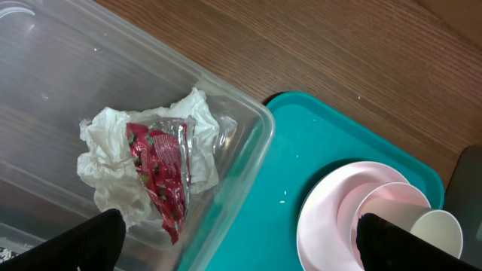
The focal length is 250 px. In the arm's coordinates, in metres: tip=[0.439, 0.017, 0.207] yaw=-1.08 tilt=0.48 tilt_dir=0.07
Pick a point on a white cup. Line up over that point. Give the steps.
White cup: at (432, 224)
Where the gripper would land: (207, 162)
Gap right in the image ≈ 0.233 m
Gap up in the image ≈ -0.062 m
Image right, in the arm's axes = (cos(yaw), sin(yaw)) = (cos(-1.08), sin(-1.08)) = (0.471, -0.882)
Image up, in the arm's axes = (-sin(yaw), cos(yaw)) = (0.882, 0.471)
Move = gap right × image right + gap up × image up = 0.233 × (0.471, -0.882) + (-0.062) × (0.882, 0.471) = (0.055, -0.235) m
New position = tip + move = (0.439, 0.017) + (0.055, -0.235) = (0.494, -0.218) m
Distance to move = √(0.055² + (-0.235)²) = 0.241 m
Lined up before moving (within 0.02 m)? 0.241 ≥ 0.02, so no
